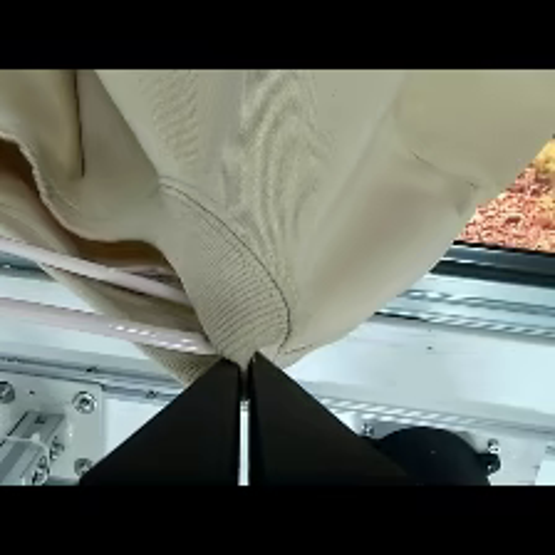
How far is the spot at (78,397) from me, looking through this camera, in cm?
48.9 centimetres.
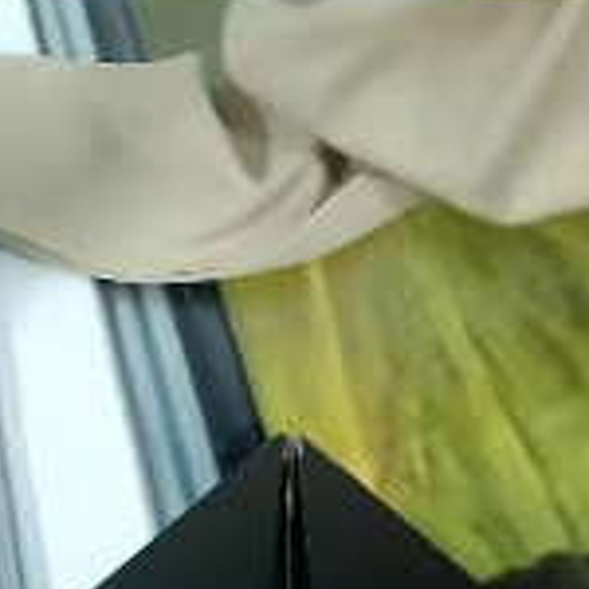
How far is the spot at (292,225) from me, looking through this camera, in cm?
53.0 centimetres.
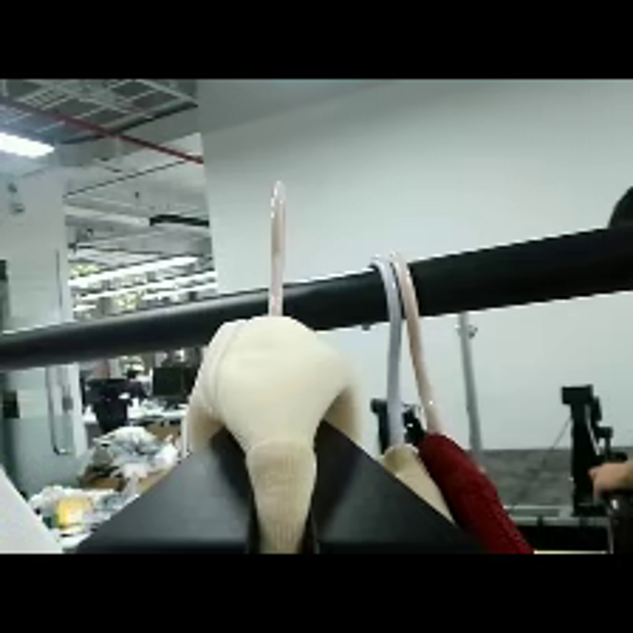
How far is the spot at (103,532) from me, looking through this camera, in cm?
14.6 centimetres.
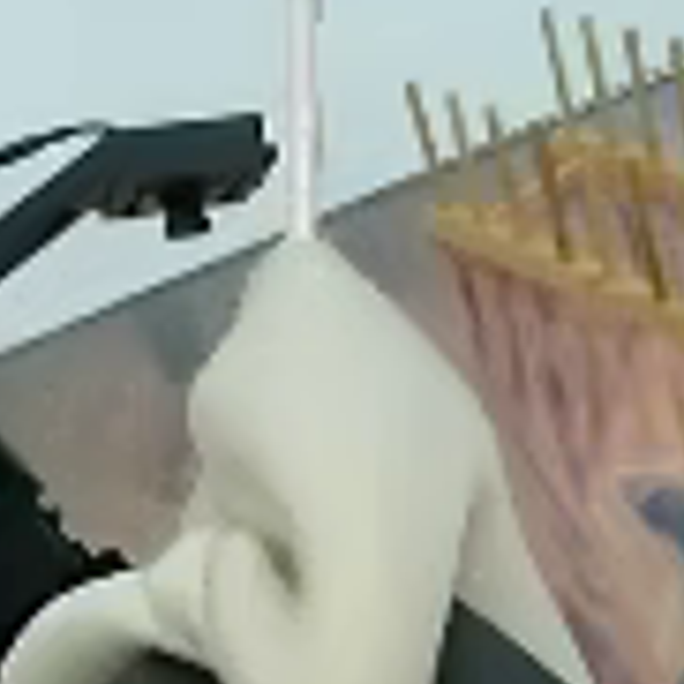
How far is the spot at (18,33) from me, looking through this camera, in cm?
110.4 centimetres.
